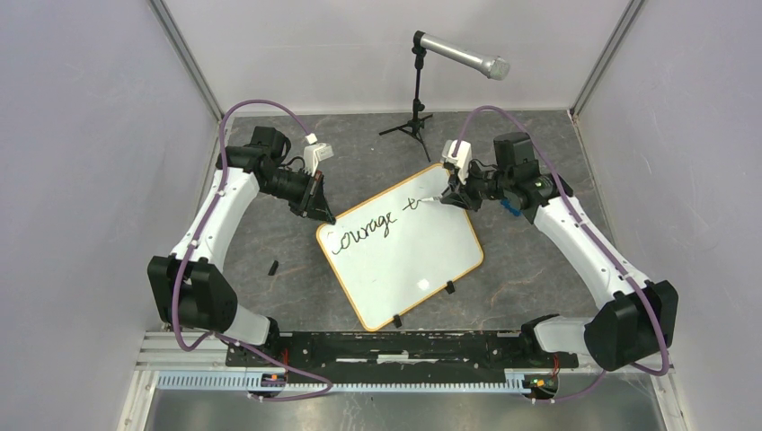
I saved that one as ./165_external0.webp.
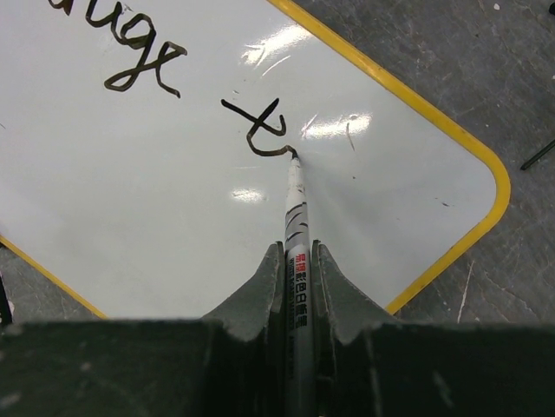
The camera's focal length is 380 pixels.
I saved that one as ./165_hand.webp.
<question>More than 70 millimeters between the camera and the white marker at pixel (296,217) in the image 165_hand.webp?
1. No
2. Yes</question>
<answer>2.</answer>
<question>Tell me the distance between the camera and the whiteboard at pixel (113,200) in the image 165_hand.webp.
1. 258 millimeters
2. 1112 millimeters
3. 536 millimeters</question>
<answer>1.</answer>
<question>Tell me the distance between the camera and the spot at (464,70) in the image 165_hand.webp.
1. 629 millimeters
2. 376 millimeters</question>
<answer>2.</answer>
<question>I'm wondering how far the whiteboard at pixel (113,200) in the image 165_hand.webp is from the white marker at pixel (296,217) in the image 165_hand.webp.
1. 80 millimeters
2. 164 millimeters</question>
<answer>2.</answer>
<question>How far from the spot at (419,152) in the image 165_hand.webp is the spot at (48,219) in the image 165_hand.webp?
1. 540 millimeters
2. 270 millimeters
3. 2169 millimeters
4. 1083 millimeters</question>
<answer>2.</answer>
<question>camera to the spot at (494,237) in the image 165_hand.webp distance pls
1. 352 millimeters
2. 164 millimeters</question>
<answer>1.</answer>
